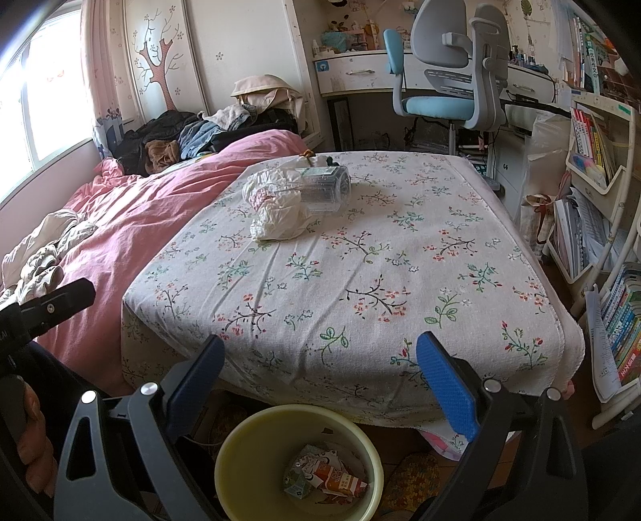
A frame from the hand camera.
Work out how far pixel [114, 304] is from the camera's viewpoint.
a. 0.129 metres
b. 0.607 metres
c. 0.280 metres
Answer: c.
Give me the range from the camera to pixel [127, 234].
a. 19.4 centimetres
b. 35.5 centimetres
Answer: b.
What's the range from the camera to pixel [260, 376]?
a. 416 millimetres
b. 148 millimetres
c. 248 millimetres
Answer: c.
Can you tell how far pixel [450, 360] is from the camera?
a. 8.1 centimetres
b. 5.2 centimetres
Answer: a.
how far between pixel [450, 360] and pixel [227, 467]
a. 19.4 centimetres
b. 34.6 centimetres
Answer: b.
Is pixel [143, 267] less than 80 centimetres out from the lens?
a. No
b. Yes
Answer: b.
